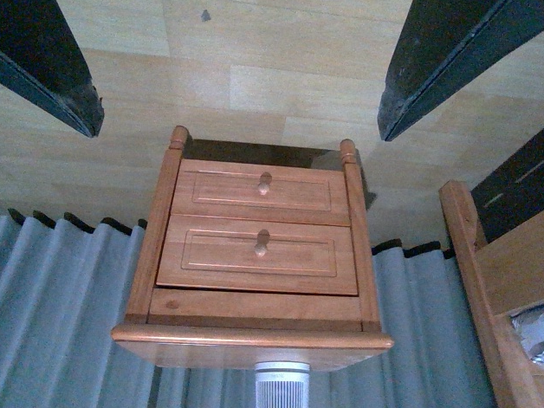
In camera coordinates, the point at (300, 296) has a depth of 23.7 inches.
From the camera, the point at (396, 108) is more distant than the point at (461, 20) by 0.9 inches.
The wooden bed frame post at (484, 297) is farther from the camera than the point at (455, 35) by 29.3 inches.
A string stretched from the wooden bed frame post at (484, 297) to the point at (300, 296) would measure 19.7 inches.
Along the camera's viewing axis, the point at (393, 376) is 41.0 inches out.
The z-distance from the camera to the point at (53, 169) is 39.0 inches.
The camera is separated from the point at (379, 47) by 25.2 inches.
